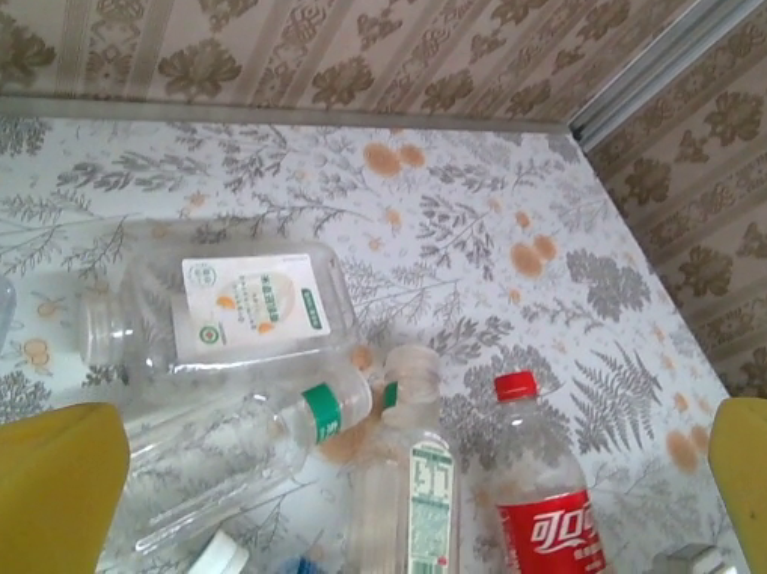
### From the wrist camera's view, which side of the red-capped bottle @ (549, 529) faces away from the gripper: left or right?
Right

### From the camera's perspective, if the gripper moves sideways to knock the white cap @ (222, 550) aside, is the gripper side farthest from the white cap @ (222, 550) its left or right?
Right

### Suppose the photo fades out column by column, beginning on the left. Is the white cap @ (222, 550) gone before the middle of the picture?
Yes

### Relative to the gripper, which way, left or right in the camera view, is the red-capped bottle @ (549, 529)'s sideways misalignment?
Right

